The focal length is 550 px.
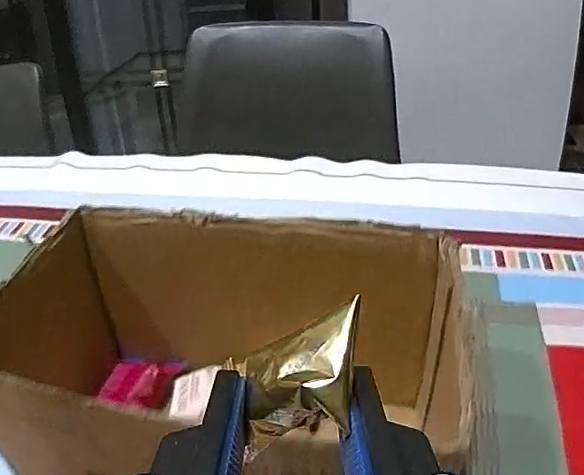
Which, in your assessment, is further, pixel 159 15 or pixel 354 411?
pixel 159 15

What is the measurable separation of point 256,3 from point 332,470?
1.40 metres

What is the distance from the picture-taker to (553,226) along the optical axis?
53.6cm

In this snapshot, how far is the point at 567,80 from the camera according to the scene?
1236mm

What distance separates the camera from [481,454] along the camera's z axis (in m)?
0.33

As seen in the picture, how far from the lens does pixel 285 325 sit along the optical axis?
13.47 inches

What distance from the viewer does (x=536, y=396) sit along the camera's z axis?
362mm

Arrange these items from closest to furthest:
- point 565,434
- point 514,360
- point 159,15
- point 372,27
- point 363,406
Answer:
point 363,406 < point 565,434 < point 514,360 < point 372,27 < point 159,15

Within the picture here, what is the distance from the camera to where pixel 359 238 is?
0.977 ft

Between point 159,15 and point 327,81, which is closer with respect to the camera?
point 327,81

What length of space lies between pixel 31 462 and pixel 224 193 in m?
0.42

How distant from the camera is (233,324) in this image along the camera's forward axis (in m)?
0.35

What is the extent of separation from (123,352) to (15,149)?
0.62 metres

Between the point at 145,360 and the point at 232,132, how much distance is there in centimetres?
60.3

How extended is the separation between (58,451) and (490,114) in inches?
52.79

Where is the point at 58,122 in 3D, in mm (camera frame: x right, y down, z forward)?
(-801, -392, 1730)

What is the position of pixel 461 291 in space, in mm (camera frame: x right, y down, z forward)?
(78, 25, 244)

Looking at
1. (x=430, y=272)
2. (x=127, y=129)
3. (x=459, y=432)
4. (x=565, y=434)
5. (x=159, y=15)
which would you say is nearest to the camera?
(x=459, y=432)

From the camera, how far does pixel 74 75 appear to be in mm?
1618

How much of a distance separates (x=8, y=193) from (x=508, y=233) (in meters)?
0.62

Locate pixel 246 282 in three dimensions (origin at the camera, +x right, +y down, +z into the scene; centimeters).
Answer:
(-2.8, 2.7, 32.9)

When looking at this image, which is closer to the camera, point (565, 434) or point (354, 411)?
point (354, 411)

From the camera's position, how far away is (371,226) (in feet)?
0.97
